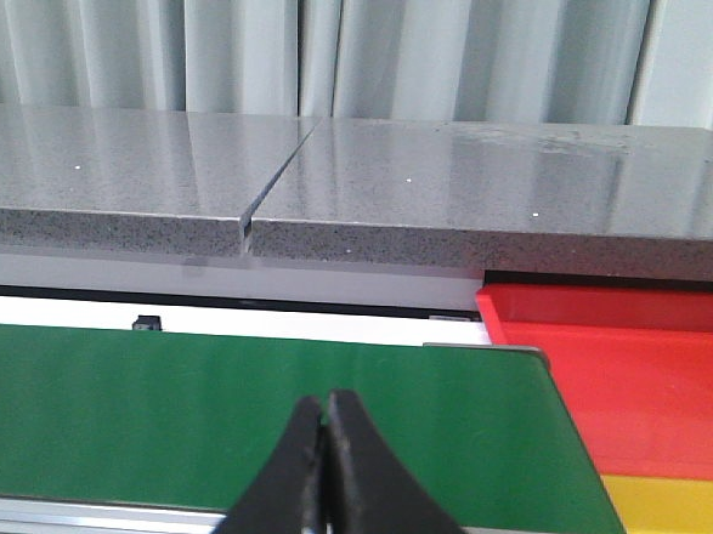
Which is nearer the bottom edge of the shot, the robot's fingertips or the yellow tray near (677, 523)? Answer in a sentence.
The yellow tray near (677, 523) is closer to the bottom edge than the robot's fingertips.
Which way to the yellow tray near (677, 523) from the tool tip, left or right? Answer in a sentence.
Relative to the end effector, the yellow tray near (677, 523) falls on the right.
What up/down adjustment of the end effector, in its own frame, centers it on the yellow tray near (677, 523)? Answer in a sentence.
In gripper coordinates, the vertical correction needed to align with the yellow tray near (677, 523) is 0.176m down.
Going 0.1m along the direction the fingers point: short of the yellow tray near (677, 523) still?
yep
